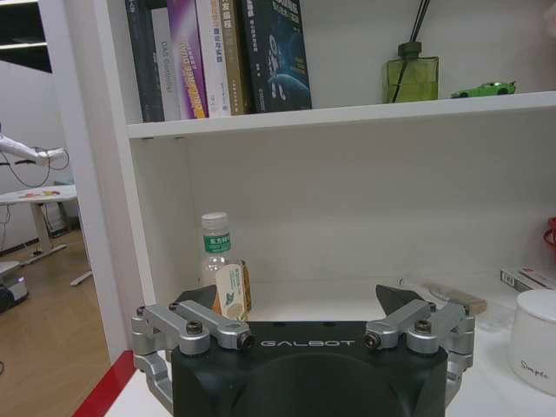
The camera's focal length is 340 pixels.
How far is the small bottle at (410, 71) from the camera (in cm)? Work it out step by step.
Real size ≈ 9.3 cm
Edge pixels: (385, 71), (438, 73)
Apparent size = √((438 − 385)² + (73 − 71)²) = 53 px
Distance from the camera = focal length × real size / apparent size = 340 × 9.3 / 53 = 59.7 cm
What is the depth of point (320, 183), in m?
0.707
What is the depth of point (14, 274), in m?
2.642
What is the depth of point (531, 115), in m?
0.651
